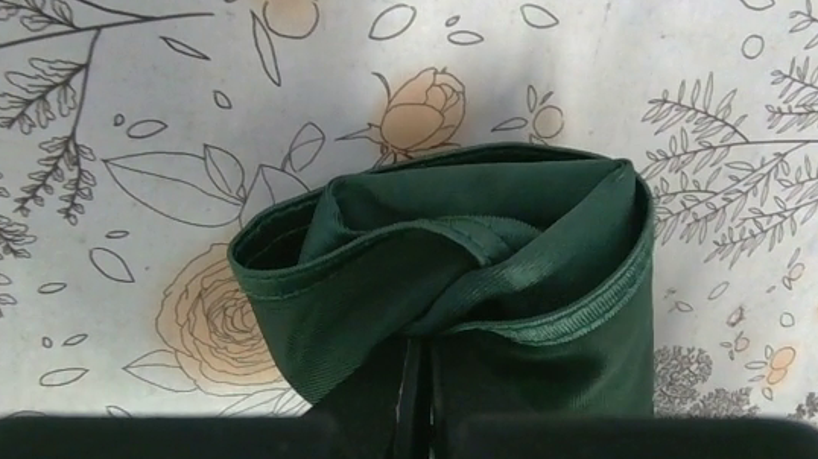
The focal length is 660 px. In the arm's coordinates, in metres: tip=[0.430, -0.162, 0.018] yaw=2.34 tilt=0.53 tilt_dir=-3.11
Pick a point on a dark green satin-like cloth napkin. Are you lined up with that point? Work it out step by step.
Dark green satin-like cloth napkin: pixel (475, 248)
Where the gripper would land: (417, 299)
Error right in the image ≈ -0.001 m
Error up in the image ≈ 0.032 m
Image right, in the arm's axes = (cos(yaw), sin(yaw)) = (cos(2.34), sin(2.34)) = (-0.696, 0.718)
Image up, in the arm's axes = (-sin(yaw), cos(yaw)) = (-0.718, -0.696)
Move = error right × image right + error up × image up = -0.001 × (-0.696, 0.718) + 0.032 × (-0.718, -0.696) = (-0.022, -0.023) m
Target = tip + move = (0.430, -0.162) + (-0.022, -0.023) = (0.408, -0.185) m
Distance to move = √((-0.022)² + (-0.023)²) = 0.032 m
Lined up (within 0.02 m)? 0.032 ≥ 0.02, so no
